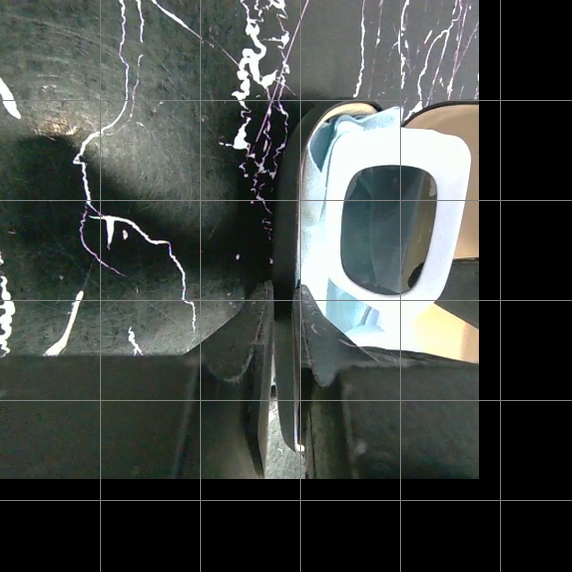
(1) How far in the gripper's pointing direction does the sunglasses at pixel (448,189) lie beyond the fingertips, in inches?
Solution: around 0.6 inches
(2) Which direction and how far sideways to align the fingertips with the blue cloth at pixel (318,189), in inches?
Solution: right by 0.5 inches
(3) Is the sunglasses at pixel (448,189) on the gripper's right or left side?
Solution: right
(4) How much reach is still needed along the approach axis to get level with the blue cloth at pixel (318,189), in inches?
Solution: around 0.6 inches
